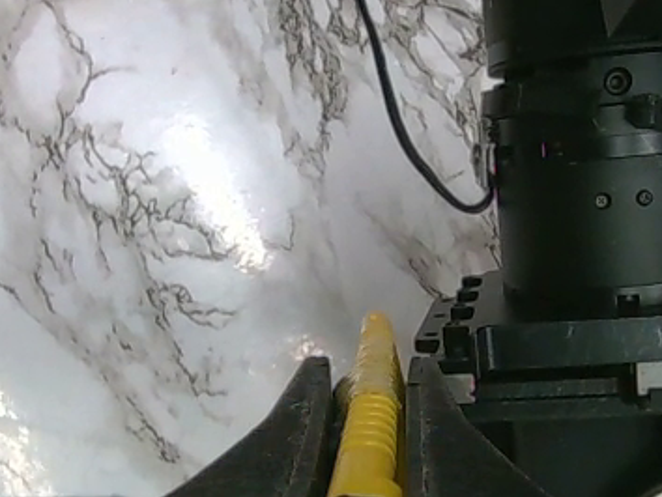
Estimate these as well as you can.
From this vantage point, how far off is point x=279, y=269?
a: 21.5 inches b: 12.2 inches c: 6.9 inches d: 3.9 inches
b

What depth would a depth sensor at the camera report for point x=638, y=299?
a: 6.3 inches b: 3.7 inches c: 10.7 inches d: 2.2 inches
a

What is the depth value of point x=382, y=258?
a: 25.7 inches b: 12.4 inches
b

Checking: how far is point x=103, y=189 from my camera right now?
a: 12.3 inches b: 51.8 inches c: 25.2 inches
a

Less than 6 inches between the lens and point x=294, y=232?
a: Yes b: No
b

